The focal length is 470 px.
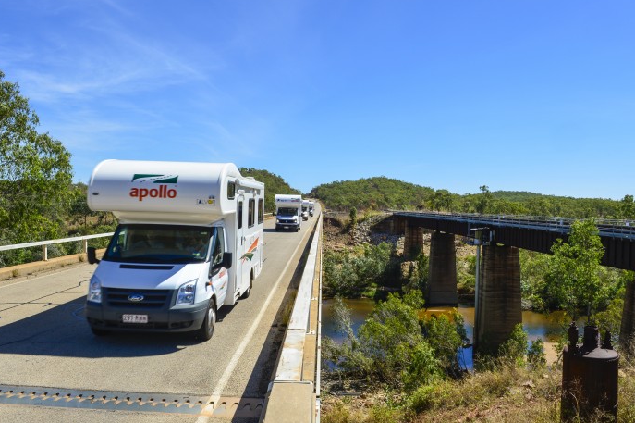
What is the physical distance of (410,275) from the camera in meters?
48.7

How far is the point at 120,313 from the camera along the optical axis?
25.0 feet

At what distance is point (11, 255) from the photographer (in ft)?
85.9

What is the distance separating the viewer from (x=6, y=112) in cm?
2525

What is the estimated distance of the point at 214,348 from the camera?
7.95m

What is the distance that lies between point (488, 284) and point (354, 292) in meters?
17.4

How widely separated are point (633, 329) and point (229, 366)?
18.4 m

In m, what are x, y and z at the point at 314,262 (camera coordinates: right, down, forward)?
(-0.08, 1.48, 13.55)

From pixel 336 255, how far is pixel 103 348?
46533mm

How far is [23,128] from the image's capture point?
2598cm

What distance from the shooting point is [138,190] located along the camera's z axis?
8.55 meters

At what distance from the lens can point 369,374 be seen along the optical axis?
49.1 ft

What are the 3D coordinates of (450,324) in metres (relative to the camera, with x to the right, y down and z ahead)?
(6.12, 5.19, 21.35)

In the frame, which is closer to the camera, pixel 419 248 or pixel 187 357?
pixel 187 357

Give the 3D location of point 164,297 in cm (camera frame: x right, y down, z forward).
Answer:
(-249, 140, 764)

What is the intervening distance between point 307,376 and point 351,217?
72065mm

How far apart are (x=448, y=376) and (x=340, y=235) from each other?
187ft

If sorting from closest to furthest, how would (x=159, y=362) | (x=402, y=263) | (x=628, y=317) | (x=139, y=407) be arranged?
(x=139, y=407), (x=159, y=362), (x=628, y=317), (x=402, y=263)

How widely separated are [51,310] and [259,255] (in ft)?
18.2

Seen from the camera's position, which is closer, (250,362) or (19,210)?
(250,362)

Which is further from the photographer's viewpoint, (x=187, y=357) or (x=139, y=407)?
(x=187, y=357)

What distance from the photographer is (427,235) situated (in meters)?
73.5

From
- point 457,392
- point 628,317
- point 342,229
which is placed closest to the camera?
point 457,392
